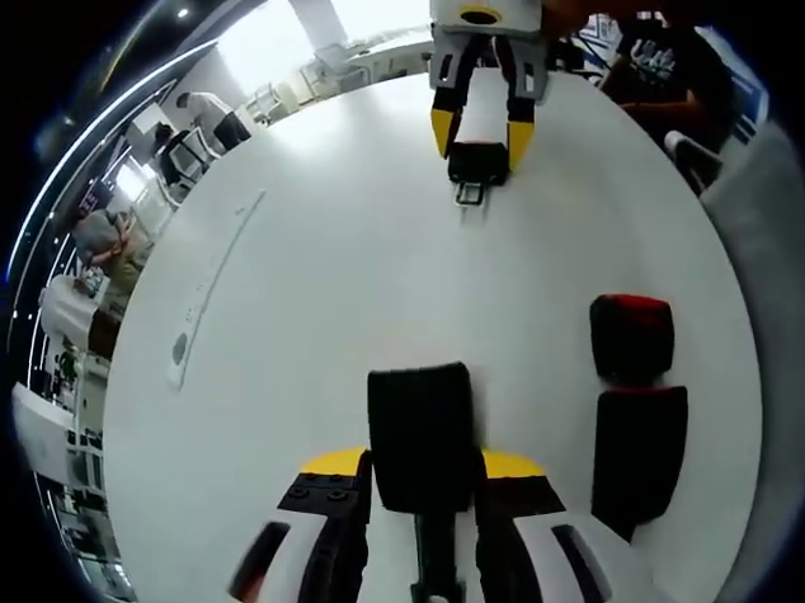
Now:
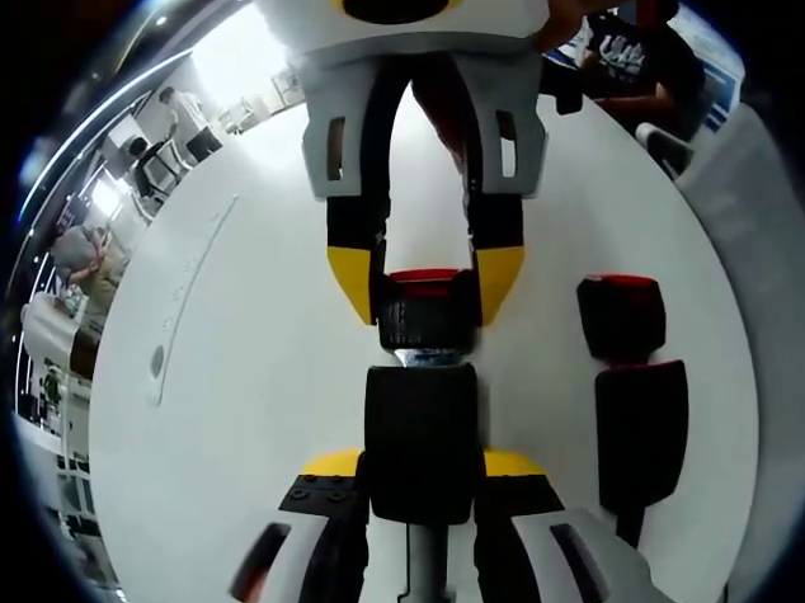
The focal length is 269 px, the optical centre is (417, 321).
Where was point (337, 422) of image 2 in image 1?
[350, 416]
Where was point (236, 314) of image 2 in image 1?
[261, 307]
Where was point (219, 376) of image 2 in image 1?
[242, 365]
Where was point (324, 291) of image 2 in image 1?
[346, 291]
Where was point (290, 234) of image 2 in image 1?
[315, 231]
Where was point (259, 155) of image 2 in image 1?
[288, 147]
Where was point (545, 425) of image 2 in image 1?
[545, 437]
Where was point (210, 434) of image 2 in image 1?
[230, 419]
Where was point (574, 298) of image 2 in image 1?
[586, 314]
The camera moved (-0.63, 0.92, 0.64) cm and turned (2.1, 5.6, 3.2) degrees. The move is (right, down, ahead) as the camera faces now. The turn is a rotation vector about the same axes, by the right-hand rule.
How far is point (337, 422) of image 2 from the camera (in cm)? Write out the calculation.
In image 1: (350, 416)
Lens distortion: too large to triangulate
Depth by eye ≈ 14.0 cm
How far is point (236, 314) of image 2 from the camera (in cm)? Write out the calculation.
In image 1: (261, 307)
Lens distortion: too large to triangulate
Depth by eye ≈ 19.0 cm
